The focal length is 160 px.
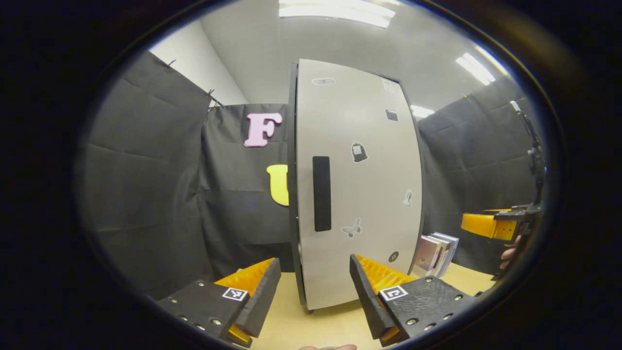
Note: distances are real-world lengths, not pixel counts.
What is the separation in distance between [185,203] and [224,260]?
1.735 ft

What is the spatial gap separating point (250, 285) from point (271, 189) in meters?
1.043

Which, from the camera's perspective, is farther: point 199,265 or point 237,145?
point 237,145

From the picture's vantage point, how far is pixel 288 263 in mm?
935

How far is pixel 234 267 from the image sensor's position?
0.834 meters

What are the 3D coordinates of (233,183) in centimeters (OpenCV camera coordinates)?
(-55.7, 4.9, 102.6)

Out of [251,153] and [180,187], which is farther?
[251,153]

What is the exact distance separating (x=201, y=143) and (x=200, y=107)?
39.6 cm

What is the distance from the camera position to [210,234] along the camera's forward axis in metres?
0.859

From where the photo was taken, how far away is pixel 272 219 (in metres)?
1.015

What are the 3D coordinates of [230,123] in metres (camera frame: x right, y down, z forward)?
(-0.709, -0.544, 1.181)

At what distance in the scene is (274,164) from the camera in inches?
45.35

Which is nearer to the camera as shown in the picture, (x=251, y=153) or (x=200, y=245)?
(x=200, y=245)

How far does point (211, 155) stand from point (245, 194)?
454 millimetres

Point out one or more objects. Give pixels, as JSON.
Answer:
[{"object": "black vertical handle", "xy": [321, 194]}, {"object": "wooden table", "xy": [330, 325]}]

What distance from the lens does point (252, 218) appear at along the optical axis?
0.984 m

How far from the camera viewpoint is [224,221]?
36.32 inches

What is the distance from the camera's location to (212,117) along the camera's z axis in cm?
114.9
